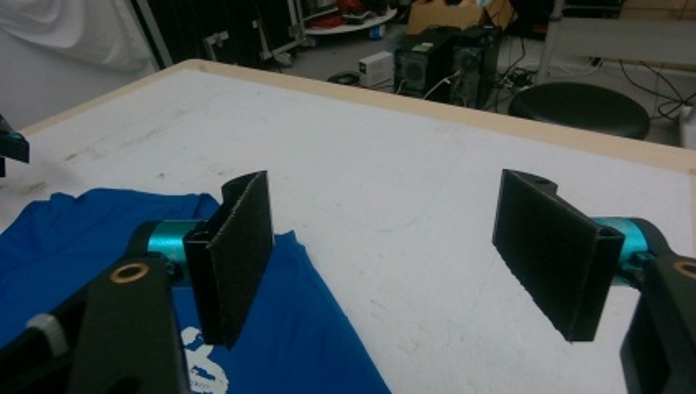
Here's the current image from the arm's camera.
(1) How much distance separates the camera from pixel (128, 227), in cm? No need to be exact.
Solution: around 35cm
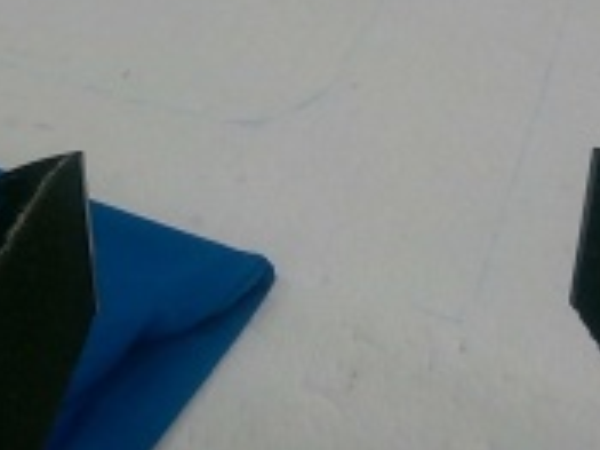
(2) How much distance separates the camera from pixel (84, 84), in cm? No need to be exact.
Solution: around 28cm
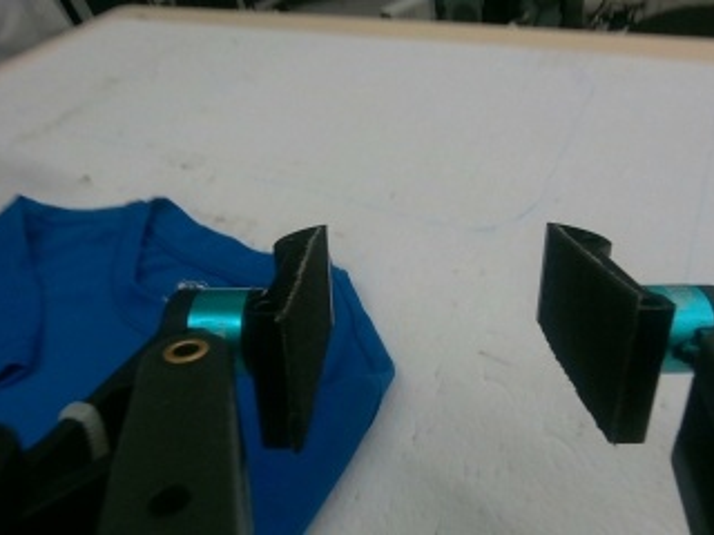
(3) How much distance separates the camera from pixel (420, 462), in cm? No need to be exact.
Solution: around 17cm
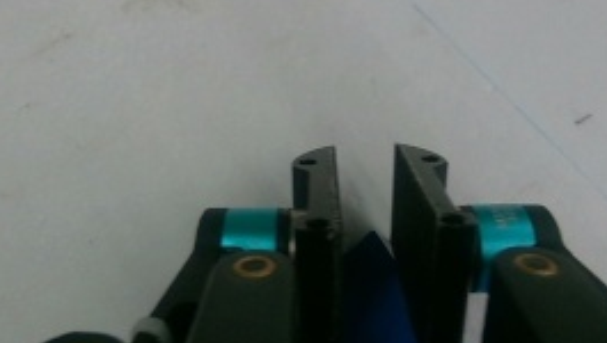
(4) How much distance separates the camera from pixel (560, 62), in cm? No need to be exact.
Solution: around 13cm
